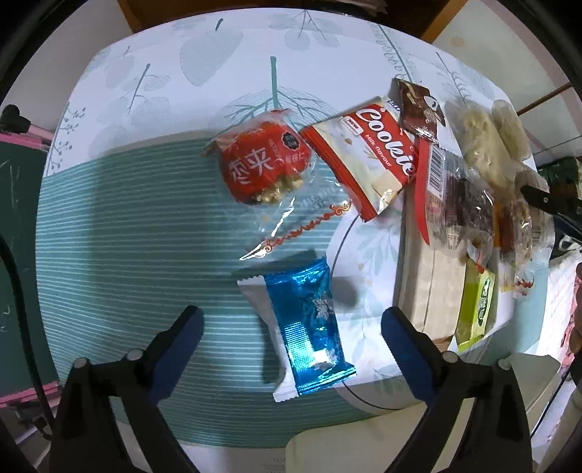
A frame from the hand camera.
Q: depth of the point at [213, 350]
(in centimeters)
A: 10.8 cm
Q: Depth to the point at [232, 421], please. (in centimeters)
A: 10.6 cm
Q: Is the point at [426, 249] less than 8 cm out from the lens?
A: No
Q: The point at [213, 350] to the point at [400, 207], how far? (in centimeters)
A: 13.5 cm
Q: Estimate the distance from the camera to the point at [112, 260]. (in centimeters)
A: 10.4 cm
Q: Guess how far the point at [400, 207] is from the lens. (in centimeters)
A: 12.0 cm
